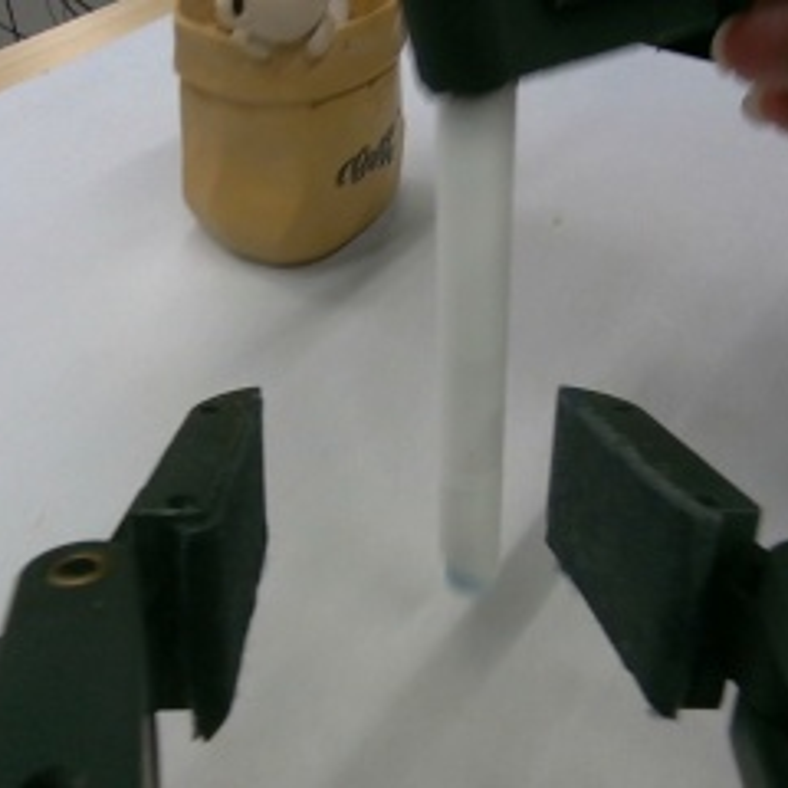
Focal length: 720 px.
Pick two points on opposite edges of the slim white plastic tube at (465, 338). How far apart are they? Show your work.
Real size ≈ 1.3 cm
Edges: (441, 338), (507, 338)
Size in the image = 507 − 441 = 66 px
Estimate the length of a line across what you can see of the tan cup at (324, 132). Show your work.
Real size ≈ 7.5 cm
Edges: (182, 132), (402, 132)
Size in the image = 402 − 182 = 220 px
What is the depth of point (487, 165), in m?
0.122
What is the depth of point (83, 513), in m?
0.197
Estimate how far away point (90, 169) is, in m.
0.313
